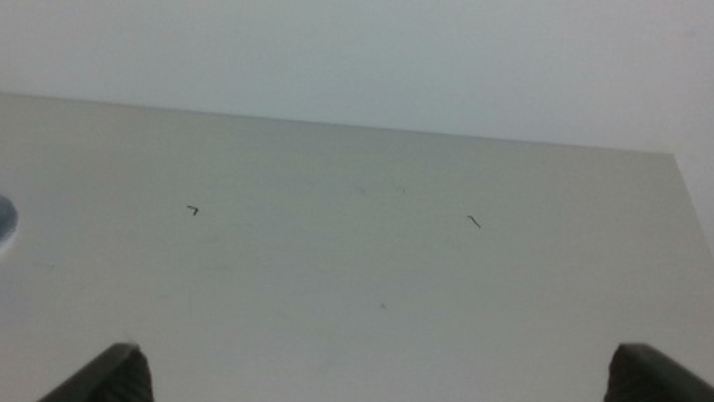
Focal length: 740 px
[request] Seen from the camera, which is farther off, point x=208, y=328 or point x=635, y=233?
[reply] point x=635, y=233
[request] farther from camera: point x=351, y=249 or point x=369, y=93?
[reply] point x=369, y=93
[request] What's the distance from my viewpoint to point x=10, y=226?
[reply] around 51.8 centimeters
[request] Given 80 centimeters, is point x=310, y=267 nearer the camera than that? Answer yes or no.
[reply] yes
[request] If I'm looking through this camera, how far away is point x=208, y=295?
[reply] around 48.3 centimeters
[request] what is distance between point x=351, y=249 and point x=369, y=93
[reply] around 16.5 centimeters
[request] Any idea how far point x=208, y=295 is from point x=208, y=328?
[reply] around 2.9 centimeters
